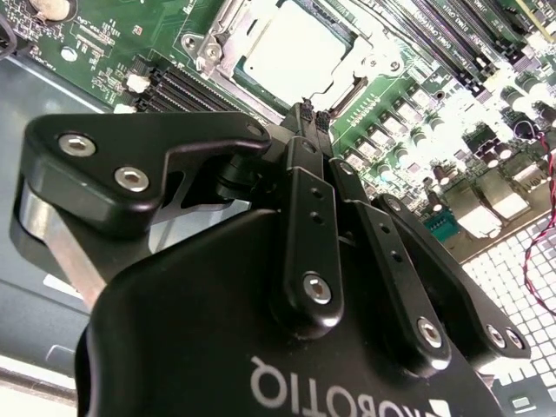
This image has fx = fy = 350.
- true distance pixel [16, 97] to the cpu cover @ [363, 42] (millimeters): 178
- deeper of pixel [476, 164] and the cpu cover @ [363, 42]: pixel [476, 164]
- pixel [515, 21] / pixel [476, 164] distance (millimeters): 84
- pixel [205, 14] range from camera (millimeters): 173
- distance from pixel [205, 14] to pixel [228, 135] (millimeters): 100
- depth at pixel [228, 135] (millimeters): 109
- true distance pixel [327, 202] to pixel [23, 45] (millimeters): 194
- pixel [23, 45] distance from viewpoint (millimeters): 185
